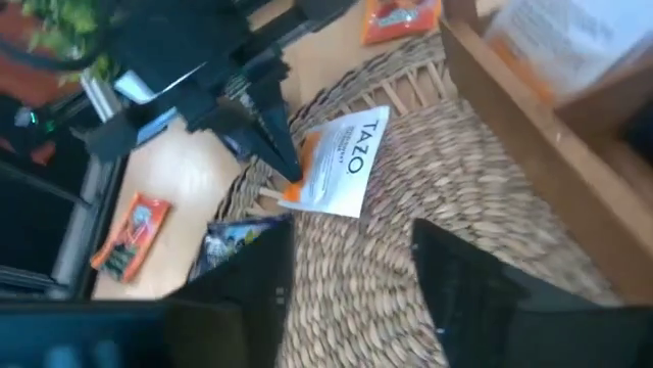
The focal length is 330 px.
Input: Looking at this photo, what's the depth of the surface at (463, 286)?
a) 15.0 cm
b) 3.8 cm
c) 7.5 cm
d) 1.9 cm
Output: c)
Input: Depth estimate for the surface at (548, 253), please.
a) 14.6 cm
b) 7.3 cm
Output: a)
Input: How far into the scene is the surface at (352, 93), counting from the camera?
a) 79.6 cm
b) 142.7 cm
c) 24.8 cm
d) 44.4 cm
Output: c)
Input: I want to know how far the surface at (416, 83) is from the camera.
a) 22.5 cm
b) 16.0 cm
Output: a)
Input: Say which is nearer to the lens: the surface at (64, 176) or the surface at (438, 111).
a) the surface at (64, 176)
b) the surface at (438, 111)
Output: b)
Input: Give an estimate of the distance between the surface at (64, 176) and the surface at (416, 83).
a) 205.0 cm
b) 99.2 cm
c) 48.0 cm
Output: a)
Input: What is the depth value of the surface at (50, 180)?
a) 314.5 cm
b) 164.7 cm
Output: b)
